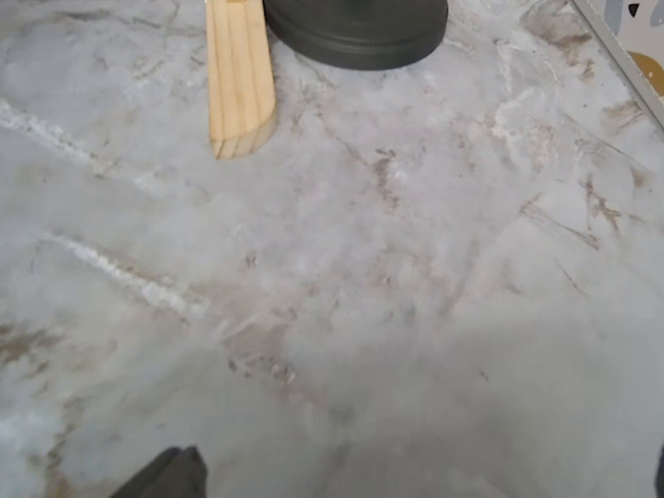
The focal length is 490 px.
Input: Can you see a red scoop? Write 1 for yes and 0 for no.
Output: 0
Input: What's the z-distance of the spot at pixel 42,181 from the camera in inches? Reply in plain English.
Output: The spot at pixel 42,181 is at a depth of 8.7 inches.
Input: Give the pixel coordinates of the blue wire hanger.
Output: There isn't a blue wire hanger in this view.
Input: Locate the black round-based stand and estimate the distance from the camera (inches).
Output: 355,15, 10.1 inches
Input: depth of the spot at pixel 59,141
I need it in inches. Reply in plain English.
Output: Along the camera's viewing axis, the spot at pixel 59,141 is 9.1 inches out.
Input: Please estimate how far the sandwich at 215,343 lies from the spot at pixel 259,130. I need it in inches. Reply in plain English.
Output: No sandwich in view, so I can't say.
